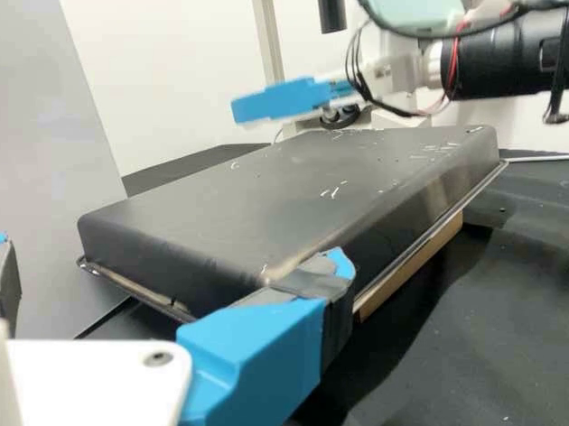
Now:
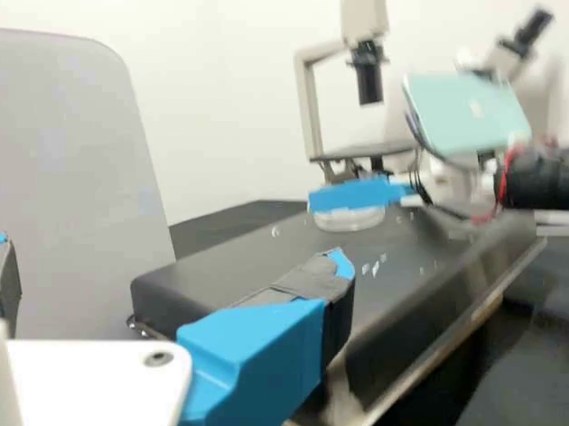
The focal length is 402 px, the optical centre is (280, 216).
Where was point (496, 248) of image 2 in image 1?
[457, 170]
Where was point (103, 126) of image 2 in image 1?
[28, 45]
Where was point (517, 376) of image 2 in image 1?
[473, 294]
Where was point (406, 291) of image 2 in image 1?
[365, 210]
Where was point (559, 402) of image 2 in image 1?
[513, 314]
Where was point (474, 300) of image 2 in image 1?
[434, 222]
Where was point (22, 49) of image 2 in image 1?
out of view
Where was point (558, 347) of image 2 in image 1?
[514, 265]
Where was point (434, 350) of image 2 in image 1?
[392, 268]
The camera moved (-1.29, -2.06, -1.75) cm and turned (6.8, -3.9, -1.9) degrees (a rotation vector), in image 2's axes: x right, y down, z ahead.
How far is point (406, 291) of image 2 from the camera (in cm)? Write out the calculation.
Match in image 1: (365, 210)
Lens distortion: small
Corrected for the turn = (365, 210) rotated by (-6.8, 3.9, 1.9) degrees = (394, 262)
Shift in y = 262 − 291 = -29 px
Pixels from centre = 262 − 216 = 46 px
Depth = (focal length × move down − pixels from centre × move ahead) ÷ shift = (402 × (-2.06) − 46 × (-1.75)) ÷ (-29) = (-828.12 − (-80.5)) ÷ (-29) = -747.62 ÷ (-29) = 25.8 cm
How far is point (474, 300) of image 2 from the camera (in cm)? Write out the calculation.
Match in image 1: (434, 222)
Lens distortion: small
Corrected for the turn = (434, 222) rotated by (-6.8, 3.9, 1.9) degrees = (467, 277)
Shift in y = 277 − 300 = -23 px
Pixels from centre = 277 − 216 = 61 px
Depth = (focal length × move down − pixels from centre × move ahead) ÷ shift = (402 × (-2.06) − 61 × (-1.75)) ÷ (-23) = (-828.12 − (-106.75)) ÷ (-23) = -721.37 ÷ (-23) = 31.4 cm
